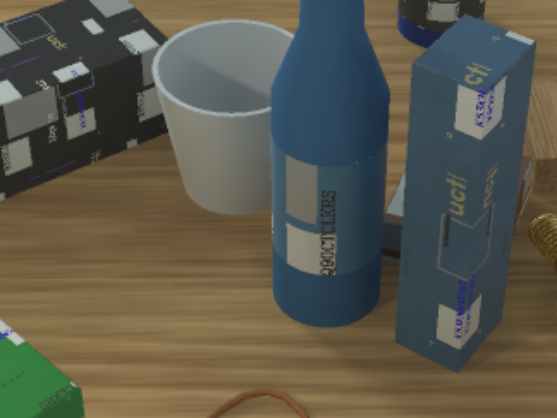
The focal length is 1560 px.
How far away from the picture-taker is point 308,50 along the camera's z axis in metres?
0.75

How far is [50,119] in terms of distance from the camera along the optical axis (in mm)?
914

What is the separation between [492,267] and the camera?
803 mm

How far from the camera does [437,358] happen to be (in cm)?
82.6

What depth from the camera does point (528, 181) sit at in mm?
913

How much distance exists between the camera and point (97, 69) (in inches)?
35.92

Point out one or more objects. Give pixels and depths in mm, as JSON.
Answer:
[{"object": "box", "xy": [461, 188], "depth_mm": 742}, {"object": "bottle", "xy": [329, 140], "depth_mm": 762}]

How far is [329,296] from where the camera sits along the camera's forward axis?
83.4 cm
